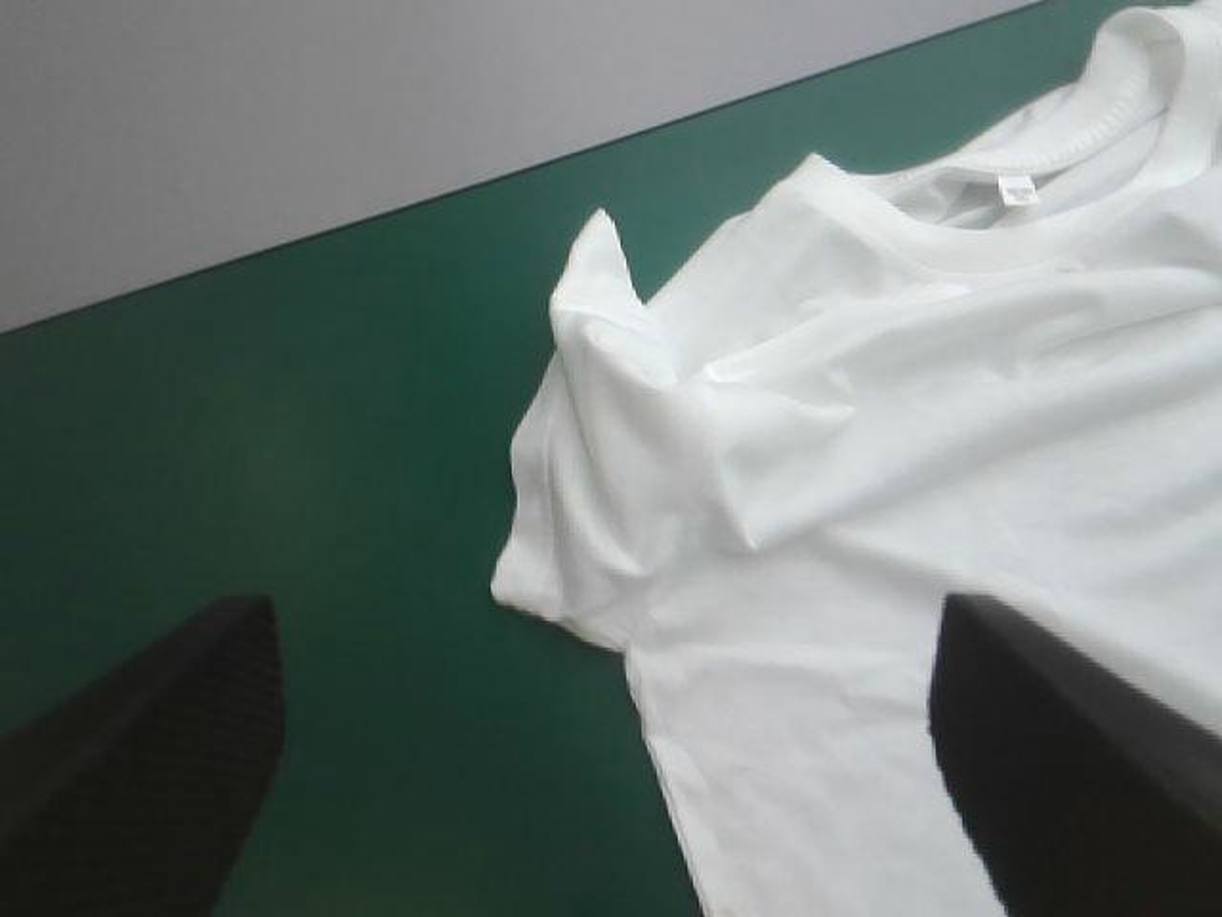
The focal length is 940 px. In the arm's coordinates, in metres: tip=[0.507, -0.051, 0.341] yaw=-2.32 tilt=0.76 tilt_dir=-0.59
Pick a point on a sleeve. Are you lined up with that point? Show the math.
Sleeve: at (596, 453)
Spot straight below the gripper: (721, 748)
Gap right in the picture ~ -0.043 m
Gap up in the picture ~ 0.117 m
Picture right, in the arm's axes = (cos(yaw), sin(yaw)) = (cos(-2.32), sin(-2.32)) = (-0.681, -0.732)
Picture up, in the arm's axes = (-sin(yaw), cos(yaw)) = (0.732, -0.681)
Move = gap right * picture right + gap up * picture up = -0.043 * (-0.681, -0.732) + 0.117 * (0.732, -0.681) = (0.115, -0.048) m
Target = tip + move = (0.507, -0.051) + (0.115, -0.048) = (0.622, -0.099) m
Length of the move = sqrt(0.115**2 + (-0.048)**2) = 0.125 m
Lined up (within 0.02 m)? 0.125 >= 0.02, so no
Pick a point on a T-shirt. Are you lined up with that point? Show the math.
T-shirt: at (905, 390)
Spot straight below the gripper: (721, 748)
Gap right in the picture ~ 0.086 m
Gap up in the picture ~ 0.138 m
Picture right, in the arm's axes = (cos(yaw), sin(yaw)) = (cos(-2.32), sin(-2.32)) = (-0.681, -0.732)
Picture up, in the arm's axes = (-sin(yaw), cos(yaw)) = (0.732, -0.681)
Move = gap right * picture right + gap up * picture up = 0.086 * (-0.681, -0.732) + 0.138 * (0.732, -0.681) = (0.042, -0.157) m
Target = tip + move = (0.507, -0.051) + (0.042, -0.157) = (0.549, -0.208) m
Length of the move = sqrt(0.042**2 + (-0.157)**2) = 0.163 m
Lined up (within 0.02 m)? 0.163 >= 0.02, so no
